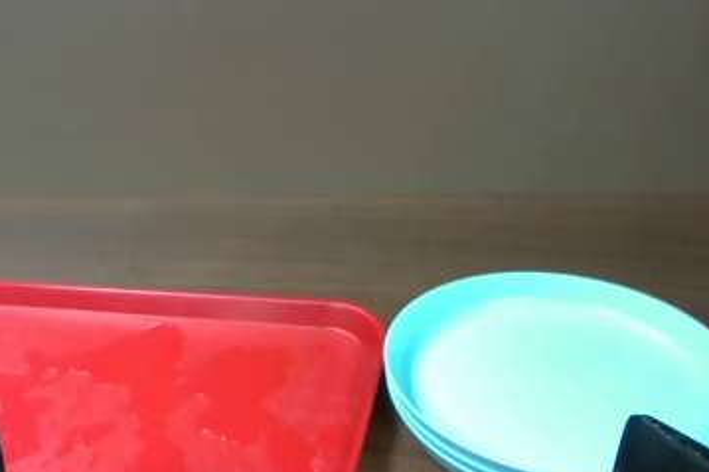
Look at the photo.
<question>does the gripper need to shift left to line up with the red tray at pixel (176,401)</question>
<answer>yep</answer>
<question>How far does the hand have to reach forward to get level with the red tray? No need to be exact.</question>
<answer>~23 centimetres</answer>
